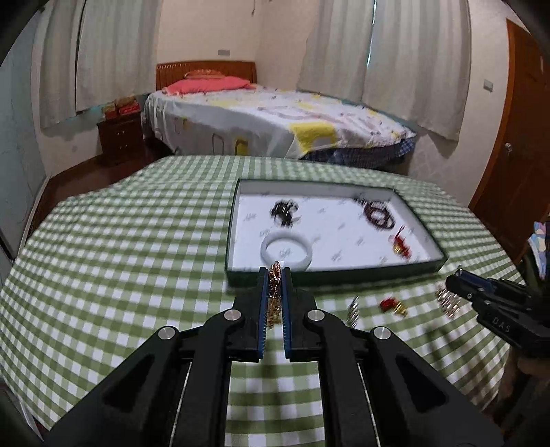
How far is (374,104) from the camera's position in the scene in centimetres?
151.5

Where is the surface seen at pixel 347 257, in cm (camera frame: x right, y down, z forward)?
(10.4, 5.1, 28.8)

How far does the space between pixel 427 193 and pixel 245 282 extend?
23.51 inches

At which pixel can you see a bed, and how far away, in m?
[275,117], 0.672 m

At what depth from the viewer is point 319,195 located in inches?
15.96

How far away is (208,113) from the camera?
0.87 metres

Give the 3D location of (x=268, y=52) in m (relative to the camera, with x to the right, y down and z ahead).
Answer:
(-0.082, -2.241, 2.140)

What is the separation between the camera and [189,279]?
239mm

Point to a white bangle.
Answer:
(287, 249)

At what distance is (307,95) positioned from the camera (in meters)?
1.76

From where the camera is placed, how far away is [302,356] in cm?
6.1

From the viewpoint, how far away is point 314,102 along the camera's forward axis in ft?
4.20

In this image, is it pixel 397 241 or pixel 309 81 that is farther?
pixel 309 81

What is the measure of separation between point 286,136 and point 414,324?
0.57 m

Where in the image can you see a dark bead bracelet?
(378, 215)

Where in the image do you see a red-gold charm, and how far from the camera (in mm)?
[400,244], 302 mm

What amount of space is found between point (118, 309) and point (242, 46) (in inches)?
123.86

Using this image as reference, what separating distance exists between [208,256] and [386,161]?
1345 mm

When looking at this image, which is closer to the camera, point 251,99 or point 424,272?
point 424,272

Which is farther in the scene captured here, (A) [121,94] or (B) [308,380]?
(A) [121,94]

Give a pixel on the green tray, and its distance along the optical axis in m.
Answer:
(330, 275), 0.233 m

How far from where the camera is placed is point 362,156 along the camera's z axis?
0.94m
